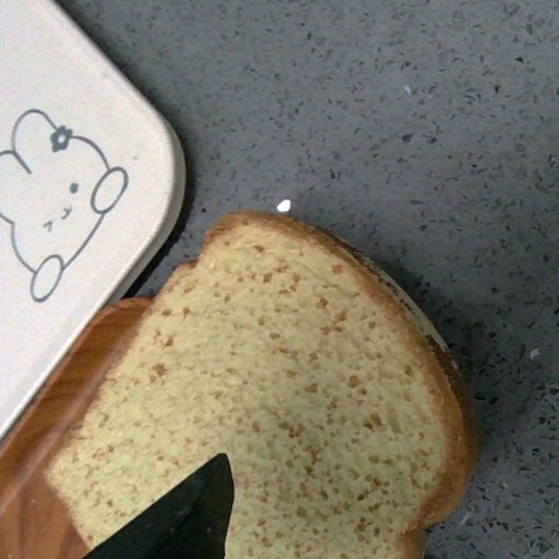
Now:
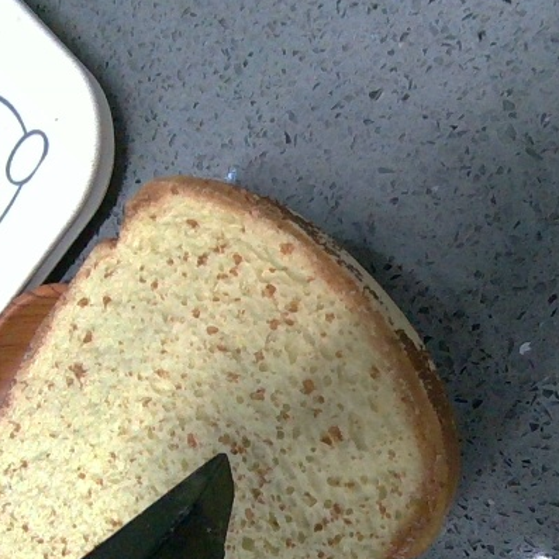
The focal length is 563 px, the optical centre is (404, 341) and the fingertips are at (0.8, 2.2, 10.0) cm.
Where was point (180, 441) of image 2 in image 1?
[246, 427]
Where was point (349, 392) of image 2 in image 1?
[387, 385]
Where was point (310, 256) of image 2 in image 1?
[356, 276]
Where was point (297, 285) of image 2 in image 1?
[346, 298]
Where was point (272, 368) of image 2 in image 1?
[324, 366]
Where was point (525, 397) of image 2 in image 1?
[535, 395]
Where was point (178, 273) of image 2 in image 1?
[247, 289]
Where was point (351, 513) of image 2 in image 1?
[388, 485]
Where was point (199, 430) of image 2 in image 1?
[262, 418]
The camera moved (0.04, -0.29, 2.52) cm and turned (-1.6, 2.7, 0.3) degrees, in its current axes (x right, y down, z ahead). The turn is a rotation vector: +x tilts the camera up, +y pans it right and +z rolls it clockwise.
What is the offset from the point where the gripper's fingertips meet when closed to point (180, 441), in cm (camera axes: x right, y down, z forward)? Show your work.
In image 1: (246, 427)
Lens distortion: small
Without the rotation = (246, 427) rotated by (1.6, -2.7, -0.3) degrees = (218, 413)
Shift in x = 218 − 180 = 38 px
Pixels from centre = 218 − 404 = -186 px
Depth = (focal length × move right − pixels from centre × move ahead) ÷ shift = (563 × 0.04 − (-186) × 2.52) ÷ 38 = (22.52 − (-468.72)) ÷ 38 = 491.24 ÷ 38 = 12.9 cm
Right of the camera = (x − centre x) × depth ÷ focal length = (180 − 404) × 12.9 ÷ 563 = -5.1 cm
Down from the camera = (y − centre y) × depth ÷ focal length = (441 − 341) × 12.9 ÷ 563 = 2.3 cm
From the fingertips = (right, down, depth) − fingertips = (-5.1, 2.3, 12.9) − (0.8, 2.2, 10.0) = (-5.9, 0.1, 2.9) cm
Between the fingers? no
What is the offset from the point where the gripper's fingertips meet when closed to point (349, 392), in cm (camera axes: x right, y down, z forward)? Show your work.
In image 1: (387, 385)
Lens distortion: small
Without the rotation = (387, 385) rotated by (1.6, -2.7, -0.3) degrees = (361, 369)
Shift in y = 369 − 392 = -23 px
Pixels from centre = 369 − 341 = 28 px
Depth = (focal length × move down − pixels from centre × move ahead) ÷ shift = (563 × (-0.29) − 28 × 2.52) ÷ (-23) = (-163.27 − 70.56) ÷ (-23) = -233.83 ÷ (-23) = 10.2 cm
Right of the camera = (x − centre x) × depth ÷ focal length = (349 − 404) × 10.2 ÷ 563 = -1.0 cm
Down from the camera = (y − centre y) × depth ÷ focal length = (392 − 341) × 10.2 ÷ 563 = 0.9 cm
From the fingertips = (right, down, depth) − fingertips = (-1.0, 0.9, 10.2) − (0.8, 2.2, 10.0) = (-1.8, -1.3, 0.2) cm
Between the fingers? maybe
